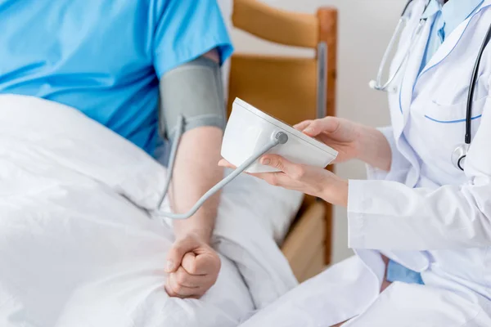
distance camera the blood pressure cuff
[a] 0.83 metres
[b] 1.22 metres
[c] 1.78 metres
c
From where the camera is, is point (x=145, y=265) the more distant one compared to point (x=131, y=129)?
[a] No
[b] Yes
a
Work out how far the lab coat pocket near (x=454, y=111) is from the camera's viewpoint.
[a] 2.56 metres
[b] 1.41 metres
b
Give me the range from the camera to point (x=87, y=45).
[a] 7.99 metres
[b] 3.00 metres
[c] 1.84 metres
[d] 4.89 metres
c
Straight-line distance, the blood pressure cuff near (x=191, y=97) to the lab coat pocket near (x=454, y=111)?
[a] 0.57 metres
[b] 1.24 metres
a
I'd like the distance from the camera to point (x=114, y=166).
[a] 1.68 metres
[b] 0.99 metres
a
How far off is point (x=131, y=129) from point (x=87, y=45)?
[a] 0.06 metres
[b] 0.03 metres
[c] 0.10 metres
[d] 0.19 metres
d
